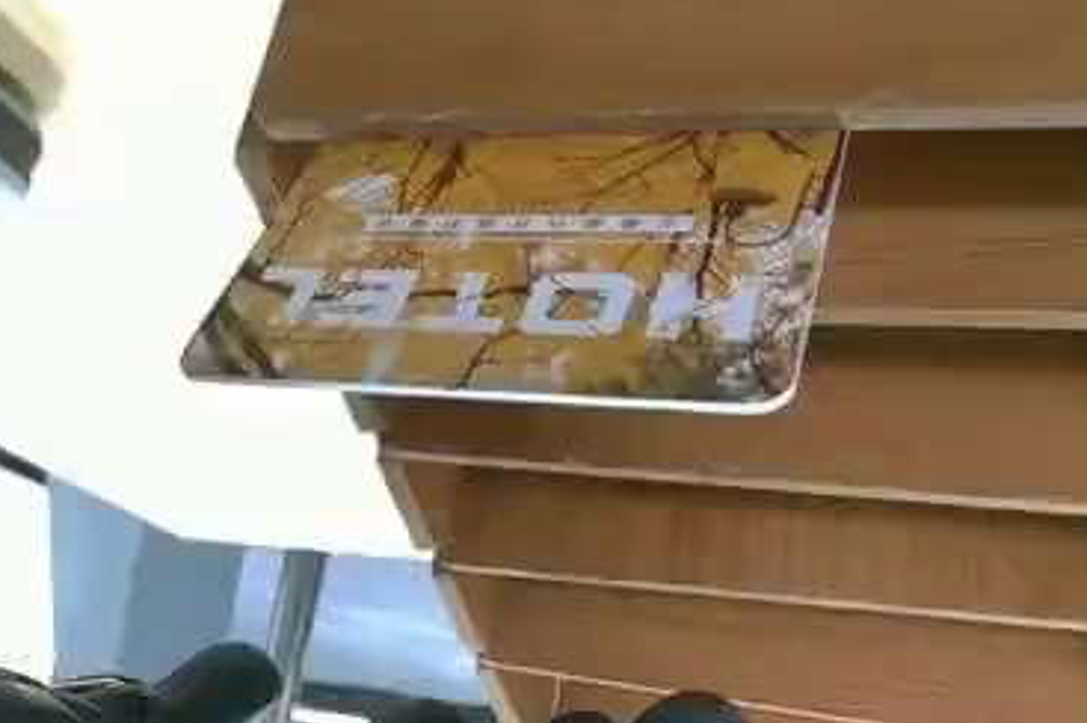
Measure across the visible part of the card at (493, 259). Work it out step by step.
True size ≈ 5.3 cm
Edge pixels: (254, 250), (819, 273)
Size in pixels = sqrt((819 - 254)^2 + (273 - 250)^2) = 565 px
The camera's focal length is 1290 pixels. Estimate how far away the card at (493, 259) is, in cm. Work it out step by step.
Depth = focal length * true size / size in pixels = 1290 * 5.3 / 565 = 12.1 cm
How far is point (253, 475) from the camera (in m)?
0.612
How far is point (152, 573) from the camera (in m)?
1.514
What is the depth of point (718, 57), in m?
0.122
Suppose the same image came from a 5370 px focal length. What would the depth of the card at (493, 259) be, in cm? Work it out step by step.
Depth = focal length * true size / size in pixels = 5370 * 5.3 / 565 = 50.4 cm
